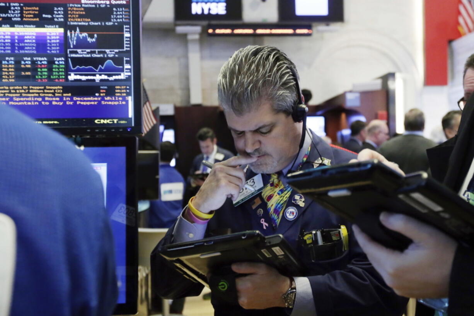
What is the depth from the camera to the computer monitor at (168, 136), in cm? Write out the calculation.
Edge pixels: (172, 128), (172, 143)
True size across the view ≈ 30.7 cm
Apparent size = 143 - 128 = 15 px
Focal length ≈ 470 px
Depth = focal length × true size / apparent size = 470 × 30.7 / 15 = 961.9 cm
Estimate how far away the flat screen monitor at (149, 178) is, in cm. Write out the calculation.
Edge pixels: (148, 150), (147, 200)
True size across the view ≈ 37.2 cm
Apparent size = √((148 - 147)² + (200 - 150)²) = 50 px
Depth = focal length × true size / apparent size = 470 × 37.2 / 50 = 349.7 cm
